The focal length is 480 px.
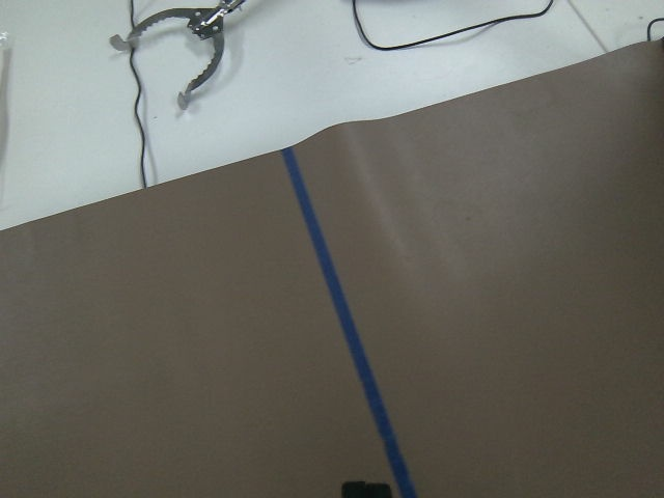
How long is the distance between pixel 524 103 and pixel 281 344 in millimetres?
294

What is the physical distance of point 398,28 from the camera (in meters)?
0.601

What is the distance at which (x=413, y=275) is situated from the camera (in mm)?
367

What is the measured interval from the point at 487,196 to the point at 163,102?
1.305ft

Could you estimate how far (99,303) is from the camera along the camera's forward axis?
1.220ft

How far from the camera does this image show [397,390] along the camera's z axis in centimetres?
33.5

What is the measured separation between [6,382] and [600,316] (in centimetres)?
43.4

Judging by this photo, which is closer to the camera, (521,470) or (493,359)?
(521,470)

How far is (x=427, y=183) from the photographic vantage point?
39.7 cm

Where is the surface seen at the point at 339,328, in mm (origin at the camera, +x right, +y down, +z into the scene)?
(5, 56, 354)

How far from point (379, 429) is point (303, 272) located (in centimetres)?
12.6

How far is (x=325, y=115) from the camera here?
554 mm

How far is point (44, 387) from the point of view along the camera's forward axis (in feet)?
1.146

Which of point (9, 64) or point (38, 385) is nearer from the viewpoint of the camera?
point (38, 385)

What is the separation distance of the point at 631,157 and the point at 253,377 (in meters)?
0.349

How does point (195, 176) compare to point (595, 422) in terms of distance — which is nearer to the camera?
point (595, 422)

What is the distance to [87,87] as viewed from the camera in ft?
1.934

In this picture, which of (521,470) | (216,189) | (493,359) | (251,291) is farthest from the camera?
(216,189)

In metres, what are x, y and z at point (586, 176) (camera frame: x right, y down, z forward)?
(0.206, -0.061, 0.392)

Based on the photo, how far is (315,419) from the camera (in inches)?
13.02

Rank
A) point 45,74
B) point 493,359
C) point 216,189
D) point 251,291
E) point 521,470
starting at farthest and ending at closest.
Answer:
1. point 45,74
2. point 216,189
3. point 251,291
4. point 493,359
5. point 521,470

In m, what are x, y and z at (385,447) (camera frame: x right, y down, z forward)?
(0.035, 0.130, 0.321)

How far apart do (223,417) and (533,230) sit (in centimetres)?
27.0
